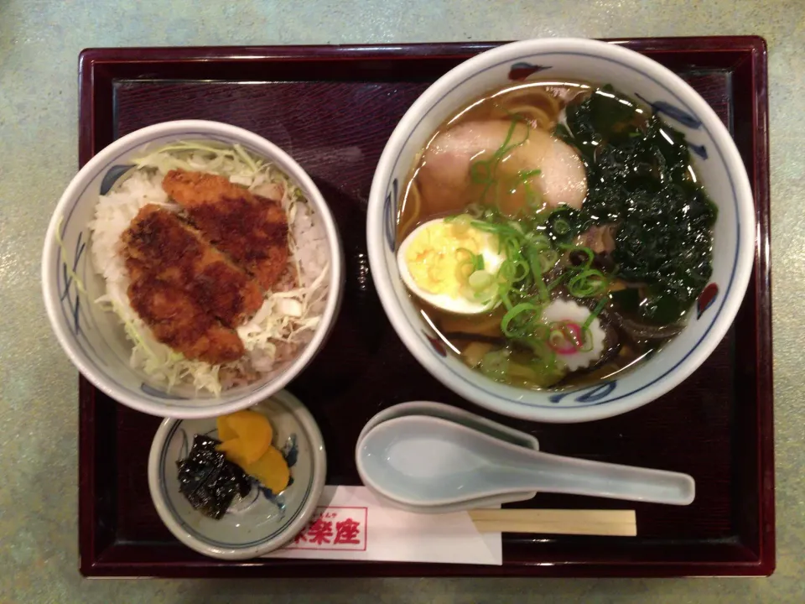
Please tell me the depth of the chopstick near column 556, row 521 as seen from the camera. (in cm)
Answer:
Close to 40.9 centimeters.
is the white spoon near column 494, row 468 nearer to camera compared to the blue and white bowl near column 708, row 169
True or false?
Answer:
False.
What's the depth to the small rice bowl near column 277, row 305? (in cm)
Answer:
Maybe 38.8 centimeters.
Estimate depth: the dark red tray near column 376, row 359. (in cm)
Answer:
I'd say 41.9 centimeters.
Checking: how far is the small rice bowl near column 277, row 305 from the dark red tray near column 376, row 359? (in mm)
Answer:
Just about 69 millimeters.
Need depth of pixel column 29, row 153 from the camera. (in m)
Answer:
That's 0.460 meters.
